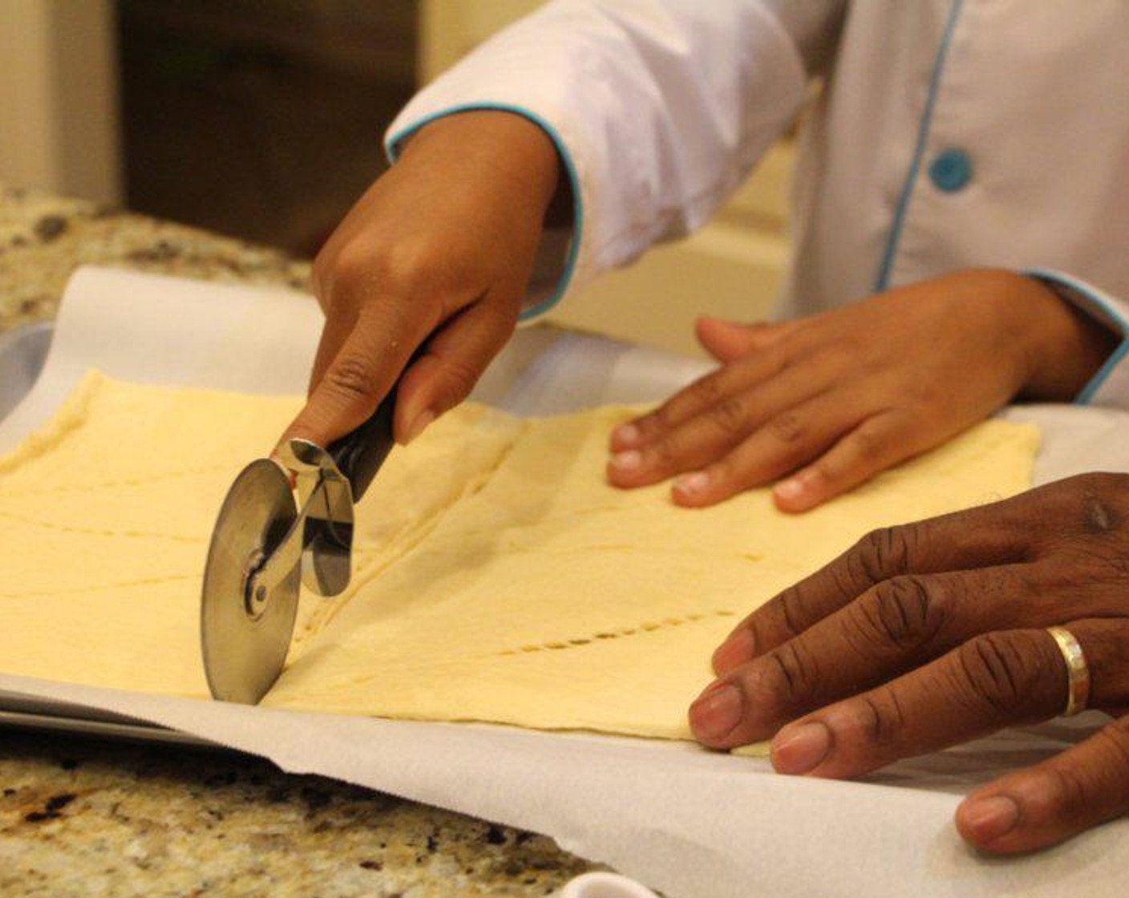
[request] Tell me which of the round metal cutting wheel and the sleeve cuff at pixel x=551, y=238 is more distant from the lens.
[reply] the sleeve cuff
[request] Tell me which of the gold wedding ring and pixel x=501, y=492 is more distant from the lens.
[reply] pixel x=501, y=492
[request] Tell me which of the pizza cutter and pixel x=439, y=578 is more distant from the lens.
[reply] pixel x=439, y=578
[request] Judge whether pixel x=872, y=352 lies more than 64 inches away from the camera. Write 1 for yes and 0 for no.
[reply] 0
